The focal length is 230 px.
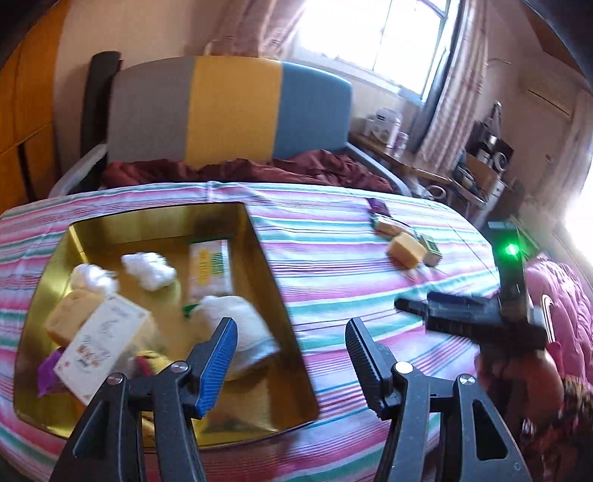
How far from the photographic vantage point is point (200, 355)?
0.255 ft

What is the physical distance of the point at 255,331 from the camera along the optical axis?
17.3 cm

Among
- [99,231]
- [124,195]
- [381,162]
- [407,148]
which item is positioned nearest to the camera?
[99,231]

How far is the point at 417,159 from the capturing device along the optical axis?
53.04 inches

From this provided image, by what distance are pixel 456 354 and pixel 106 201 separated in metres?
0.660

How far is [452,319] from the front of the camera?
0.480 ft

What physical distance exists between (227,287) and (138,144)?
35.25 inches

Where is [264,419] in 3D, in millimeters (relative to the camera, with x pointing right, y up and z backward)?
(-26, -149, -151)

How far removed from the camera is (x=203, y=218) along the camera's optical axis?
301mm

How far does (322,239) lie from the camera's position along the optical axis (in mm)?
378

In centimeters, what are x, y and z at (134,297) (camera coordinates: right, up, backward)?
(-18.5, -6.1, -21.1)

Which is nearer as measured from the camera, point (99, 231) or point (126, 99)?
point (99, 231)

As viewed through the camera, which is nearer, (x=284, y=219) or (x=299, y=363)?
(x=299, y=363)

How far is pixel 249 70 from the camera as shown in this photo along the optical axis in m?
0.761

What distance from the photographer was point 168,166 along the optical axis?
0.502 meters

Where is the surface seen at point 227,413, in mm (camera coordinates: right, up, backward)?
(-58, -143, -148)

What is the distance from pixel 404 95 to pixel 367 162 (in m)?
0.965

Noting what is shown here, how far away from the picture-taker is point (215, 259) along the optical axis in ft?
0.838

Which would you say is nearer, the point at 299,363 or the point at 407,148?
the point at 299,363

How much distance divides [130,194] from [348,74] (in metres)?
1.383

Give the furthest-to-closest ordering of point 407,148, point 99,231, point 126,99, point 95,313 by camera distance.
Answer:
point 407,148
point 126,99
point 99,231
point 95,313

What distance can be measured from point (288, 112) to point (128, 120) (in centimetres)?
69.3

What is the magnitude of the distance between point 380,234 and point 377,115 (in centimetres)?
114.9
